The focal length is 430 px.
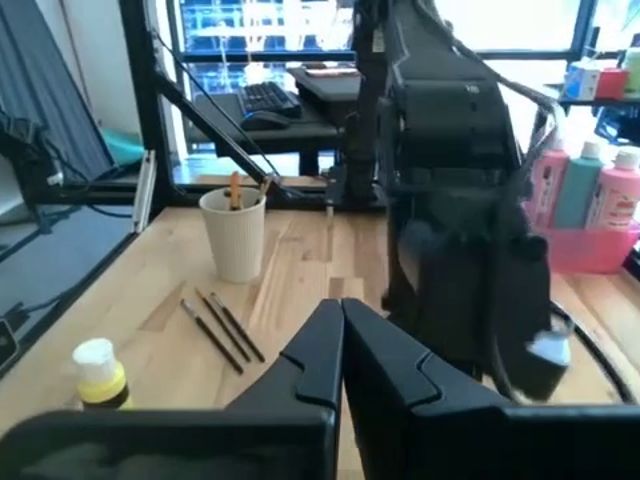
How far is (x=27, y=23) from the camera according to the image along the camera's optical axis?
8.486 ft

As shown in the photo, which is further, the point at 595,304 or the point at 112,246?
the point at 112,246

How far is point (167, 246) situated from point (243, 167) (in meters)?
0.19

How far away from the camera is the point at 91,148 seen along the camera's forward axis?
3.17 metres

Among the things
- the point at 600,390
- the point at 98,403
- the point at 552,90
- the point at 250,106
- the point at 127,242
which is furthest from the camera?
the point at 552,90

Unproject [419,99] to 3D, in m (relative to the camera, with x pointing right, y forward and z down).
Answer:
(0.054, 0.238, -0.077)

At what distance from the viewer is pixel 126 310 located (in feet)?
1.69

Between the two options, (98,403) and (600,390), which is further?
(600,390)

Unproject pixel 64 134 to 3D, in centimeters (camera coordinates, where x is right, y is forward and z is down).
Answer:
(-174.7, 288.5, -72.5)

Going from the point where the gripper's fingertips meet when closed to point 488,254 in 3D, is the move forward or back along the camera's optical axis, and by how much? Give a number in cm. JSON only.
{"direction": "forward", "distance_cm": 8.3}

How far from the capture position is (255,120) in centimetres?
102.4

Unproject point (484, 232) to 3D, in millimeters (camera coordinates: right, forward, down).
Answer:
(72, 192, -3)

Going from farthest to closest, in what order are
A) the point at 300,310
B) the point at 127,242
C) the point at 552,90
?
the point at 552,90, the point at 127,242, the point at 300,310

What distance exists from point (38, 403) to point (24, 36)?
2995 millimetres

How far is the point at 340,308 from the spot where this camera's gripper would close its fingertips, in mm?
13

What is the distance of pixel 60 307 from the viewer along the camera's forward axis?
1.683 feet

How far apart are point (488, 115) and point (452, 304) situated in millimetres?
112

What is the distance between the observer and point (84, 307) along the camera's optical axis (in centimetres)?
52.0

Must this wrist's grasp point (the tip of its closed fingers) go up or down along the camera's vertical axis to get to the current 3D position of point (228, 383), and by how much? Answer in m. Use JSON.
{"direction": "down", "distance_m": 0.119}

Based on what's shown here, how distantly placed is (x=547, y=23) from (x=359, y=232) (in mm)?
3333

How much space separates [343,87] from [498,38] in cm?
264.8

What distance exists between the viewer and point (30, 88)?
2.58m

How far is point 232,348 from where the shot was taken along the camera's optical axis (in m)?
0.46

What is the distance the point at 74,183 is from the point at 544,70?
348.1 centimetres

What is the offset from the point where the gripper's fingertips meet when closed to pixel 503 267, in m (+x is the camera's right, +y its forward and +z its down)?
(0.072, 0.081, -0.007)

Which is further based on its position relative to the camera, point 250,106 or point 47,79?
point 47,79

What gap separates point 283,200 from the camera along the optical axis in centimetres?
77.7
